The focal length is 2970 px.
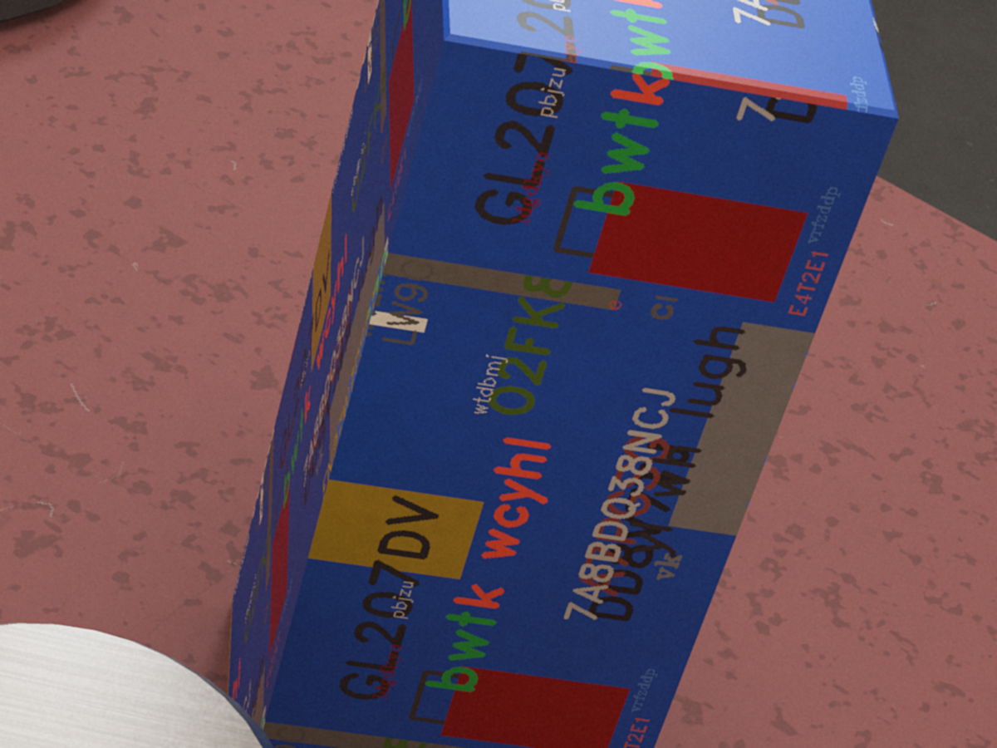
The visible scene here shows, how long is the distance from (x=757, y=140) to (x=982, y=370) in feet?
1.00

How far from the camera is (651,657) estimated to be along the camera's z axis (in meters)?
0.52

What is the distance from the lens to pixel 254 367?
0.68m

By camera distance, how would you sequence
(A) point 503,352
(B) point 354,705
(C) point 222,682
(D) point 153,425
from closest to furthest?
1. (A) point 503,352
2. (B) point 354,705
3. (C) point 222,682
4. (D) point 153,425

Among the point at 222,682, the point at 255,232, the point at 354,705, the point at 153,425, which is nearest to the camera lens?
the point at 354,705

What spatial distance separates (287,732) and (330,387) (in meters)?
0.07

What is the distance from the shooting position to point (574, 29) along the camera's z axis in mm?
442

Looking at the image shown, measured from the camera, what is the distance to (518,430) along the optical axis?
483mm

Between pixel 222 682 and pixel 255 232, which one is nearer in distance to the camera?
pixel 222 682

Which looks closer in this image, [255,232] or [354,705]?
[354,705]

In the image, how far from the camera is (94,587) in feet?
2.01

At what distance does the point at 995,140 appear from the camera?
251.5 cm

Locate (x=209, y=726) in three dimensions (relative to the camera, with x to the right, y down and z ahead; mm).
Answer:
(-43, 52, 442)

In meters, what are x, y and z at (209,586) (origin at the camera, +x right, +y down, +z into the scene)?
(-0.060, 0.044, 0.620)

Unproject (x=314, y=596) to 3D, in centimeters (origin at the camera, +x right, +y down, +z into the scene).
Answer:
(-3.1, 3.8, 50.6)

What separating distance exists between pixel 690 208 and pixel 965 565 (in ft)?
0.81

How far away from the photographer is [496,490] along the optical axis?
1.613 ft

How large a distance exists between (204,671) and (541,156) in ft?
0.63

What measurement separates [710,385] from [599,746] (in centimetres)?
8.7

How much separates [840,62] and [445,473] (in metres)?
0.10

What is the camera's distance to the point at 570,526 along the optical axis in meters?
0.50

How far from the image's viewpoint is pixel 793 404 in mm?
711
